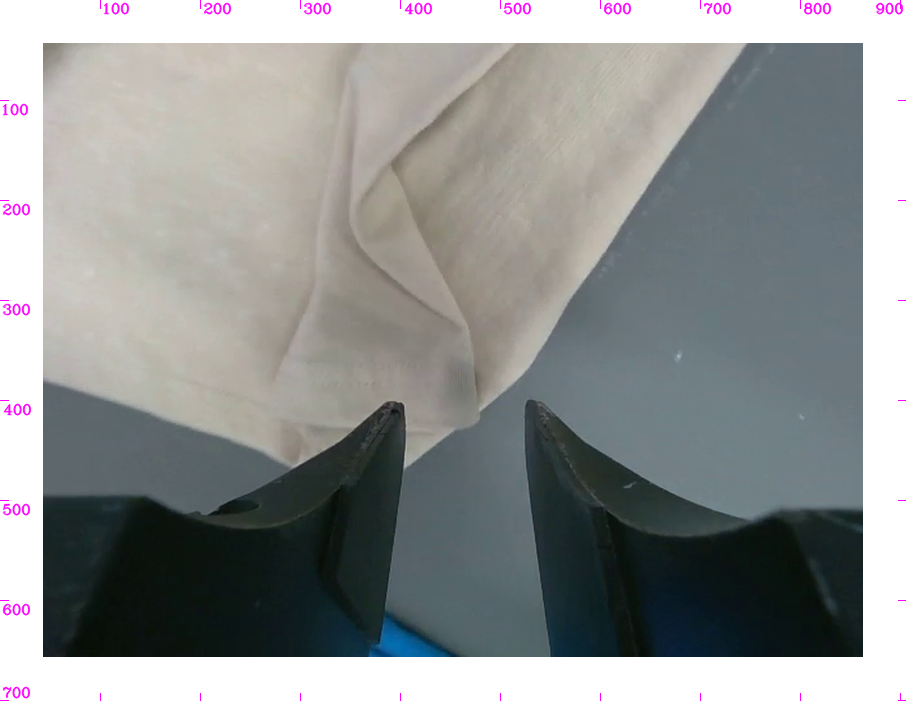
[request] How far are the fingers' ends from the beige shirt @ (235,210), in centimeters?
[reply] 10.9
